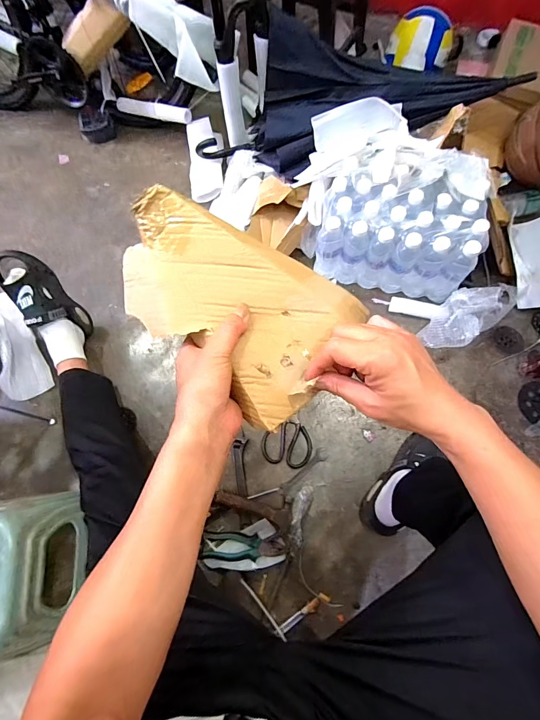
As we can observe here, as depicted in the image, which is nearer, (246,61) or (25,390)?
(25,390)

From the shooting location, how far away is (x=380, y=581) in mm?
758

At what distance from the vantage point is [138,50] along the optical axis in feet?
3.49

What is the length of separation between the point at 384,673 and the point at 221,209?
1.07 m

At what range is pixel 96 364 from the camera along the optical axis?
36.97 inches

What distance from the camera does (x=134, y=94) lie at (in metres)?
1.15

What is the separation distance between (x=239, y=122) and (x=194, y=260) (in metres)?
0.87

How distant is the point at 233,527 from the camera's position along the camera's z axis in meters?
0.79

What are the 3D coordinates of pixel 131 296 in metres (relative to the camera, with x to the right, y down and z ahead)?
(-0.160, -0.073, 0.401)

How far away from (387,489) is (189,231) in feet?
2.12

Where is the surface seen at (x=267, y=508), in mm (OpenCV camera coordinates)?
(-6, 332, 775)

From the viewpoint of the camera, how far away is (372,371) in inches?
11.51

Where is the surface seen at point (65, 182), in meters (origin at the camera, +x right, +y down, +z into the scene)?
(-0.677, -0.587, 1.148)

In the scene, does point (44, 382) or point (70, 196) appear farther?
point (70, 196)

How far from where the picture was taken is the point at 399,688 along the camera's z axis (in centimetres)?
34.2

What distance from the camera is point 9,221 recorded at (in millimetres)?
1113

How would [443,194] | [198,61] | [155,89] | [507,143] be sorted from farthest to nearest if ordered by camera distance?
1. [155,89]
2. [507,143]
3. [198,61]
4. [443,194]

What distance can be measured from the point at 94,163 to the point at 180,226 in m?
1.06

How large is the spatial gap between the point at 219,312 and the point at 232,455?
0.55 m

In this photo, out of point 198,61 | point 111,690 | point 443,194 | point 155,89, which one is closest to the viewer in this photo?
point 111,690

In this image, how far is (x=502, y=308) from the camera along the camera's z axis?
0.87 meters

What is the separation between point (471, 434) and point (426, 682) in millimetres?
258

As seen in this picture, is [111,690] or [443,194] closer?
[111,690]
